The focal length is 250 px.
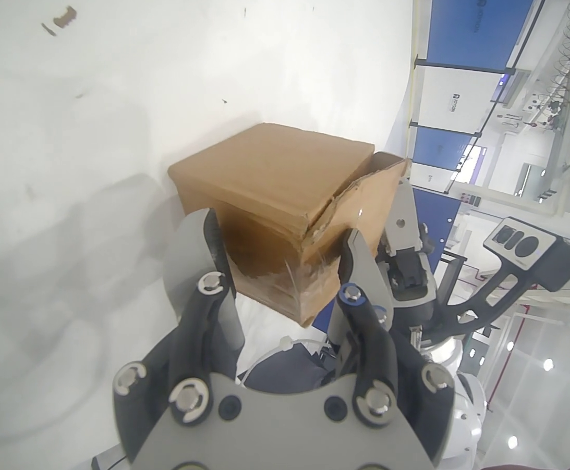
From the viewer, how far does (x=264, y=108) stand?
0.563ft

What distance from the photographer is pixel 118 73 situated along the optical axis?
0.093 metres

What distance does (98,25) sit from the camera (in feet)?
0.267

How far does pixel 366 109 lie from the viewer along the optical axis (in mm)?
356

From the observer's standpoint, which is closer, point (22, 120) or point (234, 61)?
point (22, 120)

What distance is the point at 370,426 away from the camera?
5.4 cm

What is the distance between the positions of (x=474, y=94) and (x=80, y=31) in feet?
14.088

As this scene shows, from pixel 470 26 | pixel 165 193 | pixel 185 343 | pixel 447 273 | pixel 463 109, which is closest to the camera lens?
pixel 185 343

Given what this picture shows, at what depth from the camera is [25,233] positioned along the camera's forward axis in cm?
8.4

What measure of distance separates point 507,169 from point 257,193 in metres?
6.896

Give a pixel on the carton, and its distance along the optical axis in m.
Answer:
(274, 195), 0.105 m

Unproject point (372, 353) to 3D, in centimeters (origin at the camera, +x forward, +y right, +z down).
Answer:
(7.0, 2.5, 3.4)

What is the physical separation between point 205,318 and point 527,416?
6996mm

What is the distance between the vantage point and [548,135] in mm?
4525

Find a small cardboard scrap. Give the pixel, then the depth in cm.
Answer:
[64,14], 7.2 cm

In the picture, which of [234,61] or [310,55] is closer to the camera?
[234,61]

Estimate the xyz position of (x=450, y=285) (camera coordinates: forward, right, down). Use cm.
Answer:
(154.5, 104.7, 31.9)

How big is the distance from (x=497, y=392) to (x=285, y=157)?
7693mm

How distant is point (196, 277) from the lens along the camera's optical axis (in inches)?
3.69
